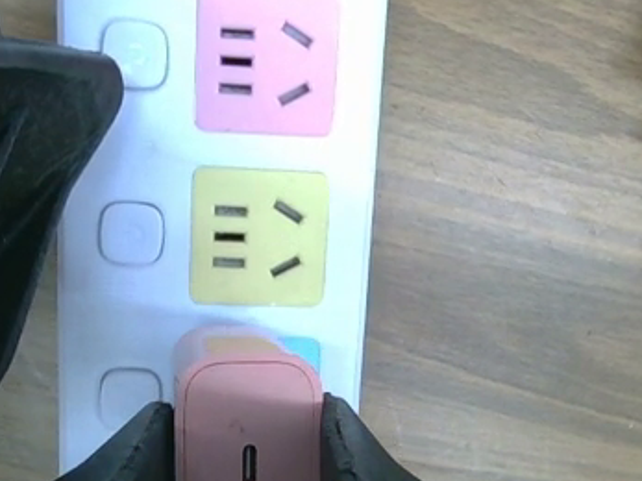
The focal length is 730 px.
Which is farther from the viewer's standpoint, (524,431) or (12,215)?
(524,431)

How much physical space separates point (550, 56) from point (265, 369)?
135mm

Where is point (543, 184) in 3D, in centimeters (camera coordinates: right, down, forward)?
(6.5, -1.6, 22.2)

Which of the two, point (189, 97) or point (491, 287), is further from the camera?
point (491, 287)

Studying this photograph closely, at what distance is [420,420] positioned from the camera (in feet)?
0.735

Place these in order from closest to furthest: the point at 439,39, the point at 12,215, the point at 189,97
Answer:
the point at 12,215, the point at 189,97, the point at 439,39

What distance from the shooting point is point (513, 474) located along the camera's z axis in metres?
0.230

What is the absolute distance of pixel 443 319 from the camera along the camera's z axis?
0.222 meters

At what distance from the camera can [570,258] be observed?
225 mm

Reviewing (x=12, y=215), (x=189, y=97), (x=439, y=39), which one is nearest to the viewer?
(x=12, y=215)

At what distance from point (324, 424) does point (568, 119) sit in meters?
0.132

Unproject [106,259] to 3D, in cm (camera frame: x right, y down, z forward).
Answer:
(-5.3, 0.5, 17.7)

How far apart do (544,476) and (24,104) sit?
19.0 cm

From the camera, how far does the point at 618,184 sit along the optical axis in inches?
8.85

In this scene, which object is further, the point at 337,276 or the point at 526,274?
the point at 526,274

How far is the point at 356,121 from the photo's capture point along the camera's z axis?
182 mm

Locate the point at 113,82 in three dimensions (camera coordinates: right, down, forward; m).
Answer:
(-0.043, -0.032, 0.152)

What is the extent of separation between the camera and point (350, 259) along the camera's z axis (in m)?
0.186

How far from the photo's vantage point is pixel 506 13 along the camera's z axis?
0.215 metres

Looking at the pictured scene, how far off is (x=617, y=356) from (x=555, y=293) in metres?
0.030

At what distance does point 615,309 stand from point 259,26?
137mm

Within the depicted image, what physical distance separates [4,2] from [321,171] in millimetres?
97

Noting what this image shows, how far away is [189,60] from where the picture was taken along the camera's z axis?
0.574 ft
